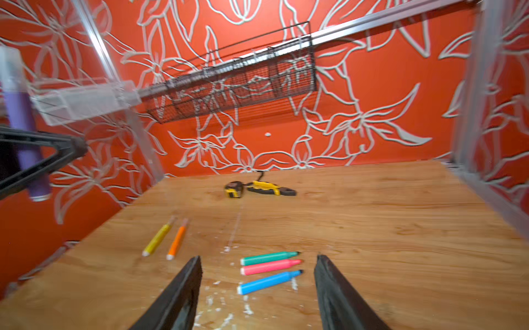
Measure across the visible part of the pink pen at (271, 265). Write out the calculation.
True span: about 12.1 cm
Edges: (240, 271), (301, 261)
Apparent span = sqrt((301 - 240)^2 + (271 - 261)^2) = 62 px
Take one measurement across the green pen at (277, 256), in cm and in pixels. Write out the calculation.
True span: about 12.3 cm
Edges: (240, 262), (298, 253)
Apparent span = sqrt((298 - 240)^2 + (262 - 253)^2) = 59 px
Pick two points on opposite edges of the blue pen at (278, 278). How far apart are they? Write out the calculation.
True span: about 12.4 cm
Edges: (237, 291), (302, 272)
Apparent span = sqrt((302 - 237)^2 + (291 - 272)^2) = 68 px
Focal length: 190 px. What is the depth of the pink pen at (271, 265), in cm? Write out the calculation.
Depth = focal length * true span / apparent span = 190 * 12.1 / 62 = 37.1 cm
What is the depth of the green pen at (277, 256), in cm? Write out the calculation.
Depth = focal length * true span / apparent span = 190 * 12.3 / 59 = 39.6 cm
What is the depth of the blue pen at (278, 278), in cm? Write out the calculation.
Depth = focal length * true span / apparent span = 190 * 12.4 / 68 = 34.6 cm
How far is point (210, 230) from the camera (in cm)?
51.7
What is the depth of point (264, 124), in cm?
71.4
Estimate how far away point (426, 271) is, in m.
0.304
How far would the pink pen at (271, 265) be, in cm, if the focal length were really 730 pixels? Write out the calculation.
Depth = focal length * true span / apparent span = 730 * 12.1 / 62 = 142.5 cm
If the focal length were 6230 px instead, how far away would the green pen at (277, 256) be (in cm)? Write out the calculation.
Depth = focal length * true span / apparent span = 6230 * 12.3 / 59 = 1298.8 cm
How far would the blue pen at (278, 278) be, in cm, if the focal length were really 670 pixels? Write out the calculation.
Depth = focal length * true span / apparent span = 670 * 12.4 / 68 = 122.2 cm
